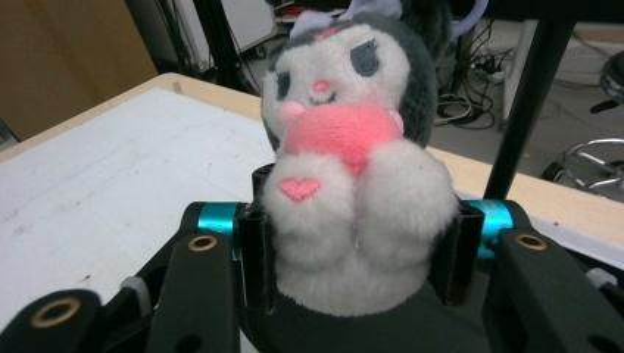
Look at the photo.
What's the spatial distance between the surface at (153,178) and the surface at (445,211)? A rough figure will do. Looks like 0.35 m.
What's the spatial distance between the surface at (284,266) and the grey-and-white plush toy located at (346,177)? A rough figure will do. Looks like 0.03 m.
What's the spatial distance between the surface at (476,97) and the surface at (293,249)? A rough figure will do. Looks like 1.75 m.
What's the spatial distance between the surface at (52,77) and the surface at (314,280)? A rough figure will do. Looks like 1.94 m.
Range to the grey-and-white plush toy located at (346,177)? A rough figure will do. It's about 0.08 m away.
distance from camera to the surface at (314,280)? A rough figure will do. 0.08 m or so.
